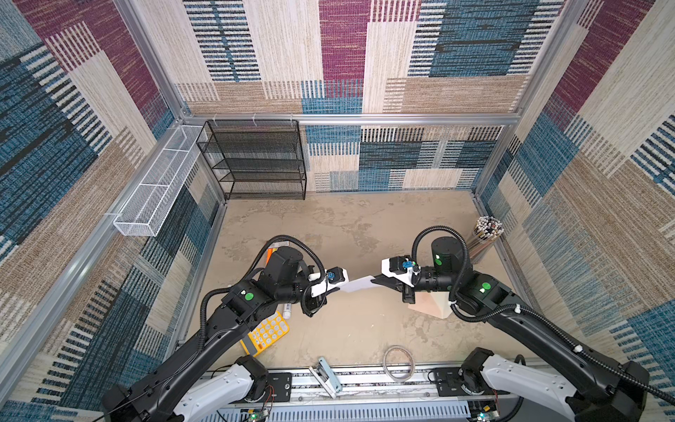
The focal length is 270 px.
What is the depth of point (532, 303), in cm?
93.7
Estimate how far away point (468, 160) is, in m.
1.139
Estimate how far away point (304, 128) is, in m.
1.010
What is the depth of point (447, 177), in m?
1.210
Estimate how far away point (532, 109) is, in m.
0.906
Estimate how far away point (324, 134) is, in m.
1.036
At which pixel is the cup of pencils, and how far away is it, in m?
(488, 229), 0.862 m
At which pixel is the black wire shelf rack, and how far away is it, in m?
(249, 159), 1.117 m
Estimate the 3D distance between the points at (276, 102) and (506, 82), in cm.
77.7
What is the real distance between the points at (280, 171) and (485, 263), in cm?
90.5
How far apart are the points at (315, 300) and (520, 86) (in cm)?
95.7
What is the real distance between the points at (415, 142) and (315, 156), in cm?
40.8
